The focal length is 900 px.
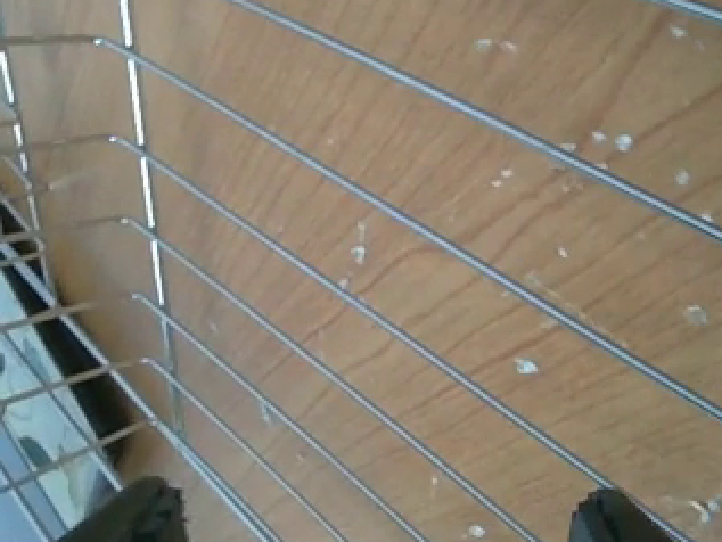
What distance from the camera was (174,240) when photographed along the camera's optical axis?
0.340 m

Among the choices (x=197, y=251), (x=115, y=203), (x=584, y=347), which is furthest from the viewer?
(x=115, y=203)

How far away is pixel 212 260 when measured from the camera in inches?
12.62

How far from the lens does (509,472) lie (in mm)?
231

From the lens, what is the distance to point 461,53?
18.5 centimetres

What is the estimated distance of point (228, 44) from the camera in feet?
0.835

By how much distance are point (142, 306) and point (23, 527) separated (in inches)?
17.27

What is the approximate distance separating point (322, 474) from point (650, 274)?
0.179 m

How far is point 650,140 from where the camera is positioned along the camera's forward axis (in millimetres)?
157

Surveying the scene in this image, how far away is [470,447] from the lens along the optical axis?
0.787 ft

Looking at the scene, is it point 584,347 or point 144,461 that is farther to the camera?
point 144,461

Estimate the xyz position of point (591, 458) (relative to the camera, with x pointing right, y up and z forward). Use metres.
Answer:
(0.052, -0.042, 0.204)

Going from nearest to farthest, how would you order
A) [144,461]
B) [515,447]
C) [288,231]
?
[515,447] → [288,231] → [144,461]

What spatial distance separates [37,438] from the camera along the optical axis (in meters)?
0.615

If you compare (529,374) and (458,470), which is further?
(458,470)

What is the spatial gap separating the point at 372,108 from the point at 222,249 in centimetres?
11.3

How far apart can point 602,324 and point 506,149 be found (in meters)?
0.041

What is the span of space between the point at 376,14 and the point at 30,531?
0.670 meters

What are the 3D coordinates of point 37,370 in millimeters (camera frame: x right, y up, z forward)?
(-196, -60, 547)

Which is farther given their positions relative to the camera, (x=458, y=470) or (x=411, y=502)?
(x=411, y=502)

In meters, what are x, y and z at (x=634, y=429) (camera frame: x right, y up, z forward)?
(0.058, -0.033, 0.190)

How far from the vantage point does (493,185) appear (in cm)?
19.3

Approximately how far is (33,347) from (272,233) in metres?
0.306
